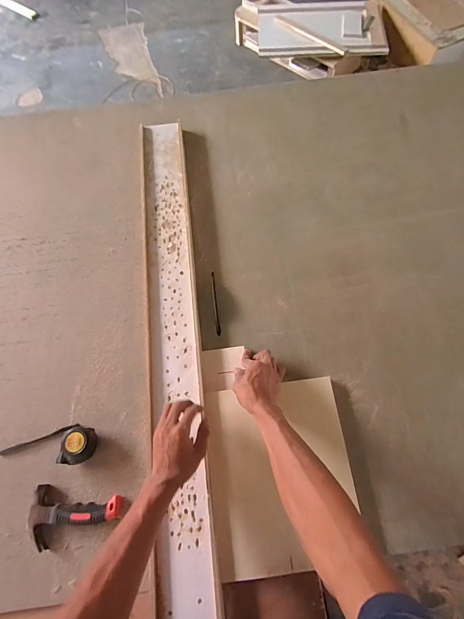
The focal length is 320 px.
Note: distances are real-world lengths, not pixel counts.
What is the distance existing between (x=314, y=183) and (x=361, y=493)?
702 mm

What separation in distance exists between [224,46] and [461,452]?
260.5 cm

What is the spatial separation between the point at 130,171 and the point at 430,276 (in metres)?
0.77

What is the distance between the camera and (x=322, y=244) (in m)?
0.75

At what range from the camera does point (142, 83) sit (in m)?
2.16

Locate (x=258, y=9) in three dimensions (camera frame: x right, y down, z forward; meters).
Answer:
(0.167, -1.814, 2.135)

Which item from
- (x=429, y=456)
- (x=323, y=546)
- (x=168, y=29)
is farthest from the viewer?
(x=168, y=29)

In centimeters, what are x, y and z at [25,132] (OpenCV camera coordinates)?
(-55.4, -46.9, 93.9)

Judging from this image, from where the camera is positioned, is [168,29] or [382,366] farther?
[168,29]

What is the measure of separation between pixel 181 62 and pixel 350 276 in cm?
216.9

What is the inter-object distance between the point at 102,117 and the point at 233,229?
1.727 feet

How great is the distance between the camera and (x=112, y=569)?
367mm

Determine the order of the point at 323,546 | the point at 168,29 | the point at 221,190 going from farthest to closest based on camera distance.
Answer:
the point at 168,29
the point at 221,190
the point at 323,546

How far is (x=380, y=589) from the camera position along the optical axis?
26.3cm

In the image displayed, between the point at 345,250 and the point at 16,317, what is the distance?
0.75 m

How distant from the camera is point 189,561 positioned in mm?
497

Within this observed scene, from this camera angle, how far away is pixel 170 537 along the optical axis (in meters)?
0.51

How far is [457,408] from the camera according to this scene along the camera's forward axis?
1.916 feet

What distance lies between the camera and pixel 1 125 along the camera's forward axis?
94.5cm

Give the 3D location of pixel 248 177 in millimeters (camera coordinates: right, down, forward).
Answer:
(43, -332, 851)

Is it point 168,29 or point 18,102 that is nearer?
point 18,102

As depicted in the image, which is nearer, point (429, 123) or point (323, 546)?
point (323, 546)

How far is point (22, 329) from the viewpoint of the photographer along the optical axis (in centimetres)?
71.9
